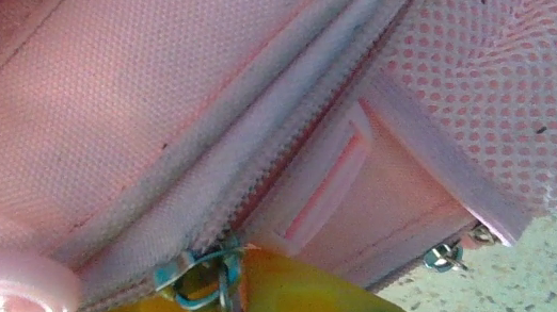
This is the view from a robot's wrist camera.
Q1. Current distance from fingertips to the backpack at x=157, y=68?
(A) 8cm (B) 5cm (C) 14cm
A1. B

